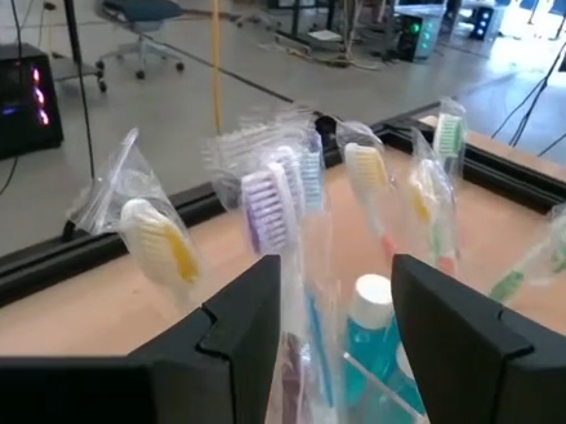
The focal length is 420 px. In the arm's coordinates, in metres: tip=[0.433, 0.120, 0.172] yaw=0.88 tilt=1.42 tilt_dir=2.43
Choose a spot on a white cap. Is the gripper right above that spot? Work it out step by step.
White cap: at (371, 303)
Where the gripper would land: below the picture
Offset right in the picture: about 0.039 m
Offset up in the picture: about 0.072 m
Picture right, in the arm's axes = (cos(yaw), sin(yaw)) = (cos(0.88), sin(0.88)) = (0.637, 0.771)
Picture up, in the arm's axes = (-sin(yaw), cos(yaw)) = (-0.771, 0.637)
Move = offset right * picture right + offset up * picture up = 0.039 * (0.637, 0.771) + 0.072 * (-0.771, 0.637) = (-0.031, 0.076) m
Target = tip + move = (0.433, 0.120) + (-0.031, 0.076) = (0.402, 0.196) m
Length of the move = sqrt((-0.031)^2 + 0.076^2) = 0.082 m
Lined up (within 0.02 m)? 0.082 >= 0.02, so no
